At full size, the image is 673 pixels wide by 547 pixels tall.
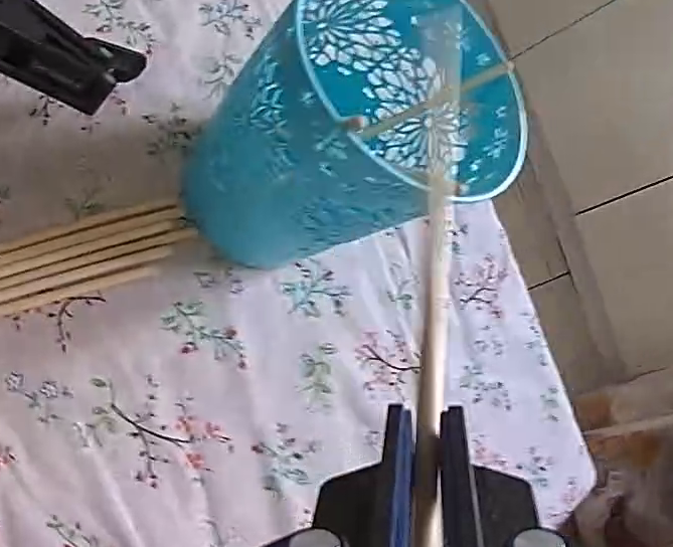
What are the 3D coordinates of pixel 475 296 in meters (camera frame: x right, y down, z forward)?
(0.104, 0.017, 0.457)

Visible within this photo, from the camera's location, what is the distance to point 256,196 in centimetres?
28.4

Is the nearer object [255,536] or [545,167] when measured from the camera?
[255,536]

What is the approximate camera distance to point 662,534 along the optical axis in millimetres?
958

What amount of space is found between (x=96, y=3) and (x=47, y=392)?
0.739 ft

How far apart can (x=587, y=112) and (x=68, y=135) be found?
1081 millimetres

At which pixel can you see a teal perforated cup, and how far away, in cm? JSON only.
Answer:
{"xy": [318, 151], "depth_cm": 23.5}

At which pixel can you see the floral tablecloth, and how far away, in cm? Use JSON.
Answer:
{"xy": [97, 407], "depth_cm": 28.2}

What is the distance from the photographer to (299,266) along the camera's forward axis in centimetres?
37.7

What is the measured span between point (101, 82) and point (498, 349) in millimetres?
339

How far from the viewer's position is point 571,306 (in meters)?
1.253

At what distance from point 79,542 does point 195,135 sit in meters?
0.232

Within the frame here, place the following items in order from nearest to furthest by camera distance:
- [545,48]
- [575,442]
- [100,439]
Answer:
1. [100,439]
2. [575,442]
3. [545,48]

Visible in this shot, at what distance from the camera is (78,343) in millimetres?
285

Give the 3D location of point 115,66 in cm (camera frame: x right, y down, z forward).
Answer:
(-10.5, -9.4, 26.2)

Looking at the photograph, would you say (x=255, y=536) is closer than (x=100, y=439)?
No

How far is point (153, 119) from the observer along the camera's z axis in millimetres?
340

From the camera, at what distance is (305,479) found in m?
0.337

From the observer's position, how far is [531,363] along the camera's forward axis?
47.4 cm
